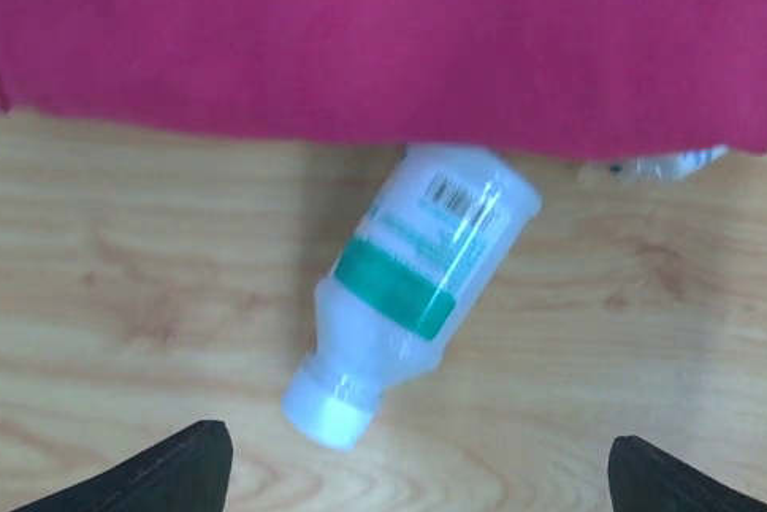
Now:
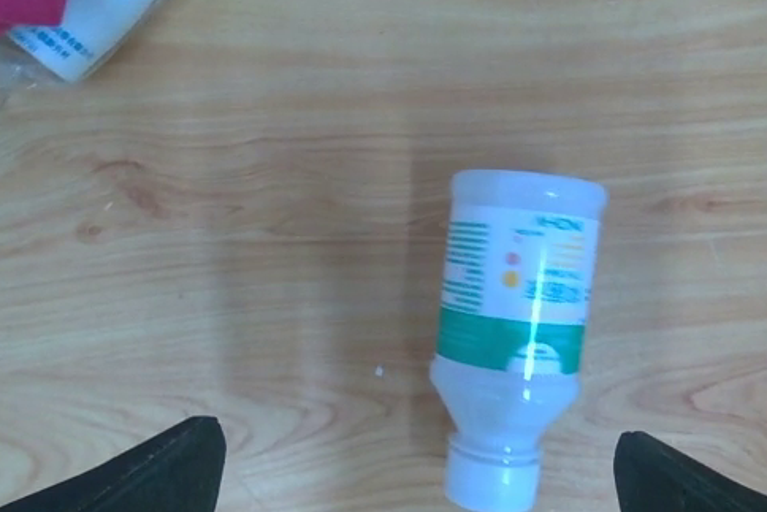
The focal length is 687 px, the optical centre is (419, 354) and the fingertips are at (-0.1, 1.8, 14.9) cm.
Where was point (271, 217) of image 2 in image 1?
out of view
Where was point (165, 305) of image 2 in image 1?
[661, 379]
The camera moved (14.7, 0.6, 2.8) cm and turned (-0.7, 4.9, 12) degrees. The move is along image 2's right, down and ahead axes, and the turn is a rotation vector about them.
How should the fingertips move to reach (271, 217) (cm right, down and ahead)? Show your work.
Same point in image 1: out of view, so can't triangulate
Estimated depth: about 22.0 cm
Right of the camera = (x - centre x) * depth / focal length = (271 - 419) * 22.0 / 687 = -4.7 cm
Down from the camera = (y - centre y) * depth / focal length = (217 - 354) * 22.0 / 687 = -4.4 cm
From the fingertips = (right, down, depth) - fingertips = (-4.7, -4.4, 22.0) - (-0.1, 1.8, 14.9) = (-4.6, -6.2, 7.1) cm
Between the fingers? no
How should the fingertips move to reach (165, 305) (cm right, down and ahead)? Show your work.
Same point in image 1: (661, 379)
Lens distortion: small
Without the rotation = (661, 379) rotated by (0.7, -4.9, -12) degrees = (596, 327)
Parallax in x = 596 - 165 = 431 px
Pixels from centre = 596 - 419 = 177 px
Depth = (focal length * move right - pixels from centre * move ahead) / parallax = (687 * 14.7 - 177 * 2.8) / 431 = (10098.9 - 495.6) / 431 = 9603.3 / 431 = 22.3 cm
Right of the camera = (x - centre x) * depth / focal length = (165 - 419) * 22.3 / 687 = -8.2 cm
Down from the camera = (y - centre y) * depth / focal length = (305 - 354) * 22.3 / 687 = -1.6 cm
From the fingertips = (right, down, depth) - fingertips = (-8.2, -1.6, 22.3) - (-0.1, 1.8, 14.9) = (-8.1, -3.4, 7.4) cm
Between the fingers? no
